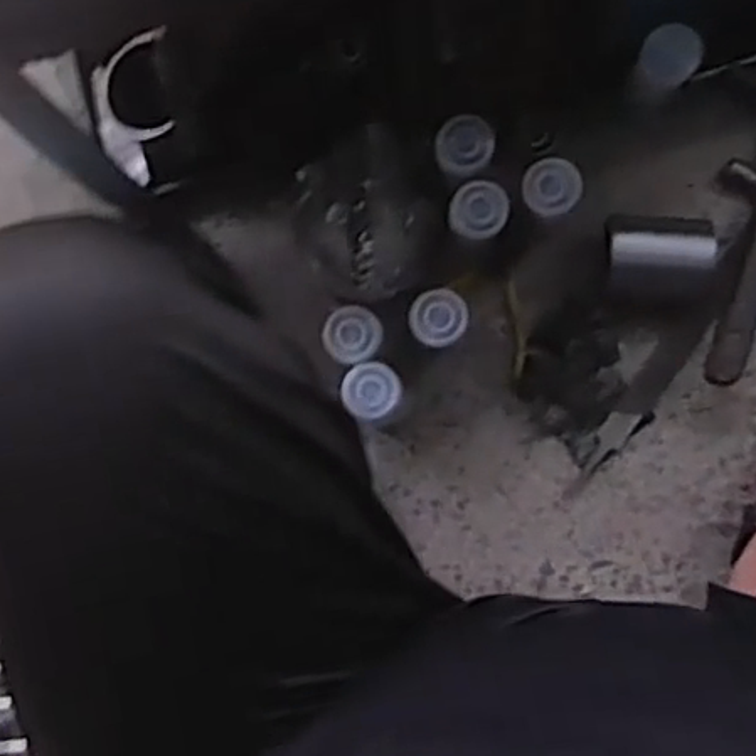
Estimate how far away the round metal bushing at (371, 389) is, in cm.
80.0
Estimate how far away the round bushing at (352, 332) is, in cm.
79.9
